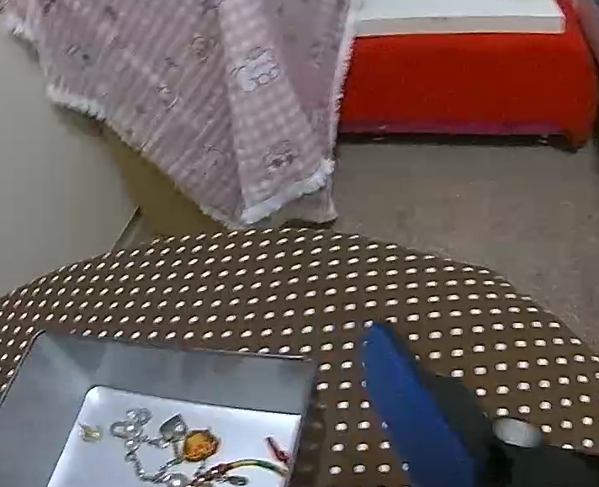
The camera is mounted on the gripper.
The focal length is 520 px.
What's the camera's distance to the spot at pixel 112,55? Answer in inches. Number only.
36.6
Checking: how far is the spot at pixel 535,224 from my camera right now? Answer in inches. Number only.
46.8
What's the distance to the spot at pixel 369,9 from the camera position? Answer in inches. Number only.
49.6
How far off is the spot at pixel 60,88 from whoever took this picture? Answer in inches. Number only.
38.0
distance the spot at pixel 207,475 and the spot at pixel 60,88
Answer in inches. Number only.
37.7
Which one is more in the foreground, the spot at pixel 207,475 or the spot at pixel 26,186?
spot at pixel 207,475
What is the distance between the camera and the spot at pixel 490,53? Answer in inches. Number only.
45.6
